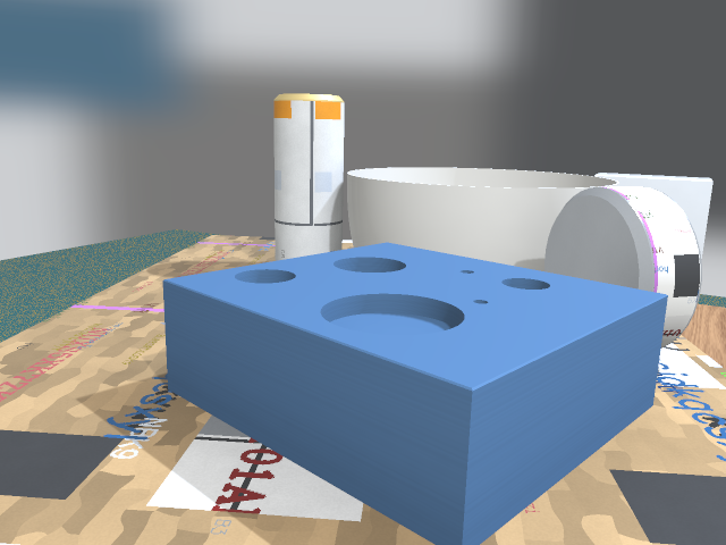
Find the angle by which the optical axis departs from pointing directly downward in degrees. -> 77°
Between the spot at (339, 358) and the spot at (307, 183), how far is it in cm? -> 29cm
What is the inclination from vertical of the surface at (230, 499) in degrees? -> 90°
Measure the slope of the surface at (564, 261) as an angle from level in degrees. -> 90°
